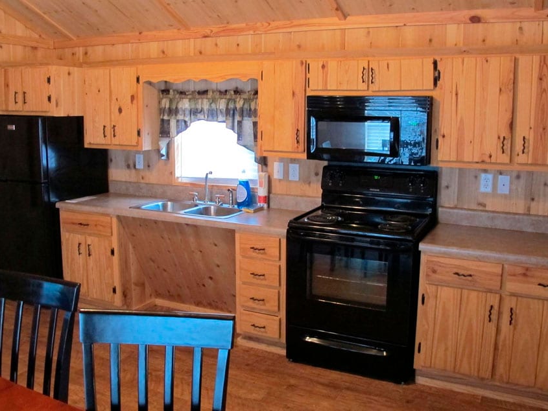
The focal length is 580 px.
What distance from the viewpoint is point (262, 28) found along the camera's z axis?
12.7 feet

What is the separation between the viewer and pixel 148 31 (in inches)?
170

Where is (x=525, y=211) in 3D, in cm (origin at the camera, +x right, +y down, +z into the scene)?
(148, 3, 335)

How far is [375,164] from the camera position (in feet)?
12.1

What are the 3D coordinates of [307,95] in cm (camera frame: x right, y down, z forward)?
(21, -67, 351)

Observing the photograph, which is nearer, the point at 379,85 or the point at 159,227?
the point at 379,85

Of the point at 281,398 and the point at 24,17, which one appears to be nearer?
the point at 281,398

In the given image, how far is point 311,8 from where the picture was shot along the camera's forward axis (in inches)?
141

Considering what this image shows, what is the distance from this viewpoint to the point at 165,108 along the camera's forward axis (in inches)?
169

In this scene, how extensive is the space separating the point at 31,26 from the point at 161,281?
90.3 inches

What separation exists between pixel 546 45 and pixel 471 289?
137 cm

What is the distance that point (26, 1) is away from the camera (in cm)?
432

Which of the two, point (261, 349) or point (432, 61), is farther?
point (261, 349)

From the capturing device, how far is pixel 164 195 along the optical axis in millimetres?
4544

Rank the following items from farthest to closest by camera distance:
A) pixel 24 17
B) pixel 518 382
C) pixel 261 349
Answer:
pixel 24 17 > pixel 261 349 > pixel 518 382

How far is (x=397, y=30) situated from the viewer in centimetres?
347

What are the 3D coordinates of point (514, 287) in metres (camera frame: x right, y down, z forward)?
(1.24, 0.42, 2.93)

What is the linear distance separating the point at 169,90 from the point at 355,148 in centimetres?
160

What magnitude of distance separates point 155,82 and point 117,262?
132 centimetres

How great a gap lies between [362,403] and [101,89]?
112 inches

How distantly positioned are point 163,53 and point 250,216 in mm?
1454

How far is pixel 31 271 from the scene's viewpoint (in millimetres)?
4482

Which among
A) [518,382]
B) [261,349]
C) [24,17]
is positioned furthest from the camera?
[24,17]
